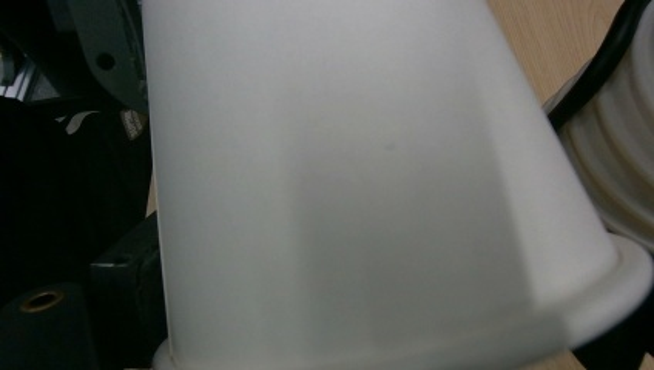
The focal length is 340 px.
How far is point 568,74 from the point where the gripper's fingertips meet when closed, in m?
0.250

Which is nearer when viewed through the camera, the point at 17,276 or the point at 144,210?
the point at 17,276

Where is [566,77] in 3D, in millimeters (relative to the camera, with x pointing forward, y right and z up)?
(258, 186, 83)

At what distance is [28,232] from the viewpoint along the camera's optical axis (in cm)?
21.3

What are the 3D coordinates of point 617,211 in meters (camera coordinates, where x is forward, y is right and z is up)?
(0.112, 0.098, -0.009)

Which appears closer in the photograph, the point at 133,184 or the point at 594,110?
the point at 594,110

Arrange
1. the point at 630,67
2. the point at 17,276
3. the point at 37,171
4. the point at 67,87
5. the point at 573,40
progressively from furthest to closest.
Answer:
the point at 67,87, the point at 573,40, the point at 37,171, the point at 17,276, the point at 630,67

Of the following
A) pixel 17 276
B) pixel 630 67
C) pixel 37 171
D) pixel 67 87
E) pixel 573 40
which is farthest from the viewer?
pixel 67 87

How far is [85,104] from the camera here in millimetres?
320

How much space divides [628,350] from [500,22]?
0.952 feet

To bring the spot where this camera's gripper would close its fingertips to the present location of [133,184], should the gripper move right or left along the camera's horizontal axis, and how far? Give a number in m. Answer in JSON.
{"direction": "left", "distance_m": 0.159}

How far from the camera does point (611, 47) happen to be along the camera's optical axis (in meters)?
0.102

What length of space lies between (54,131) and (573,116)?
1.171 feet

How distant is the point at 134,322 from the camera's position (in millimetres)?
63

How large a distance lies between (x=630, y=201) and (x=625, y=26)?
2.13 inches

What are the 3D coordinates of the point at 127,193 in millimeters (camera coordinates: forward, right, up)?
(258, -154, -7)

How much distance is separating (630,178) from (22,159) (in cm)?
33.0

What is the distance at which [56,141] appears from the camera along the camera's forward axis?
0.270 meters

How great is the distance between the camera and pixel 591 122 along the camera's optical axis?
0.364ft

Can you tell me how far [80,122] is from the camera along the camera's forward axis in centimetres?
29.1

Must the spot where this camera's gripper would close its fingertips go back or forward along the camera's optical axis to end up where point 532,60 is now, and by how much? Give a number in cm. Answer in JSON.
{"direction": "forward", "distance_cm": 15.3}

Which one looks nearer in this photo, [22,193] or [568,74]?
[22,193]

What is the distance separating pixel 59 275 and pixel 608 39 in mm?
305

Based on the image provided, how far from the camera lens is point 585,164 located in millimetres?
116

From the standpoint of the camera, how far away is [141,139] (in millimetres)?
268

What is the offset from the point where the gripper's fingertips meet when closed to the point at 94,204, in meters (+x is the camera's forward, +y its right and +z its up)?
(0.142, -0.186, -0.008)

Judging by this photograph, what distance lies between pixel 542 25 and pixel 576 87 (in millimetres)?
224
